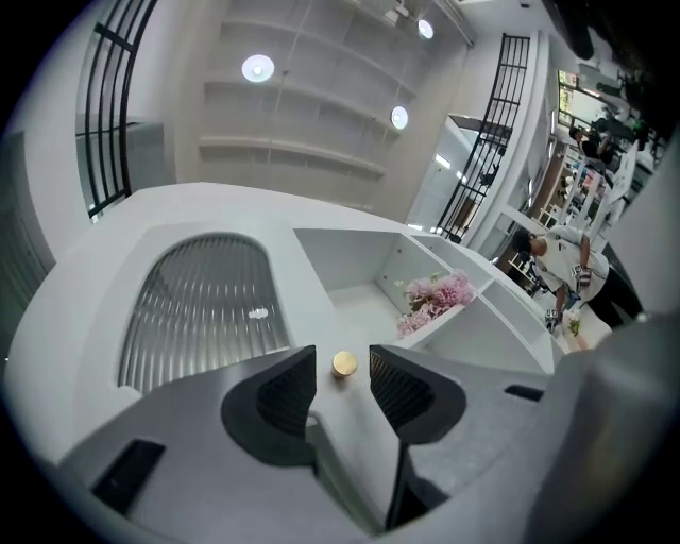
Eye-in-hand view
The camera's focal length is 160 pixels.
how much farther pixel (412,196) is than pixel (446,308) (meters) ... 4.31
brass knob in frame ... 1
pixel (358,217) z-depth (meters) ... 1.41
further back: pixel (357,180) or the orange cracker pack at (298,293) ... Orange cracker pack not visible
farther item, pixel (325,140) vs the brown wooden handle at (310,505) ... Not in view
